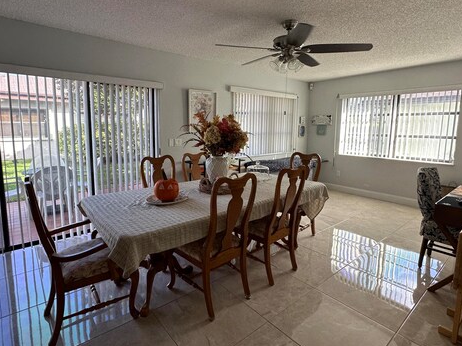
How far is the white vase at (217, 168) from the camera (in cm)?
256.6
